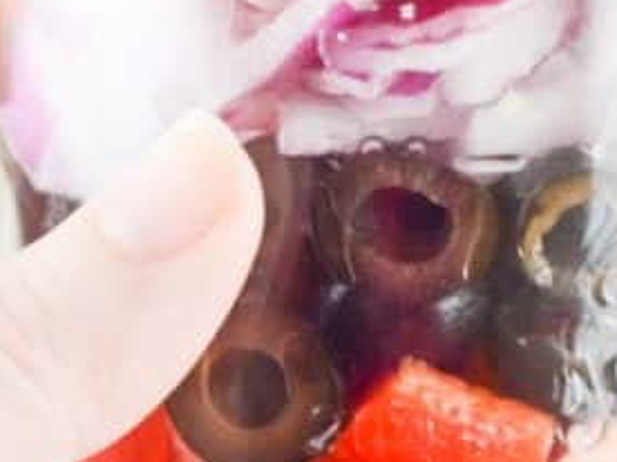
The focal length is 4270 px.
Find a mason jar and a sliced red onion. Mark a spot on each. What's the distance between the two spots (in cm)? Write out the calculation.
Mason jar: at (448, 228), depth ≈ 38.6 cm
Sliced red onion: at (454, 34), depth ≈ 38.2 cm
Difference across the image ≈ 1.7 cm
Depth difference = 38.6 - 38.2 = 0.4 cm
Straight-line distance = √(difference across the image² + depth difference²) = √(1.7² + 0.4²) = 1.7 cm
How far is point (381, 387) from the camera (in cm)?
39.0
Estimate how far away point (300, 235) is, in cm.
39.0
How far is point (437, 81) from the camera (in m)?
0.383
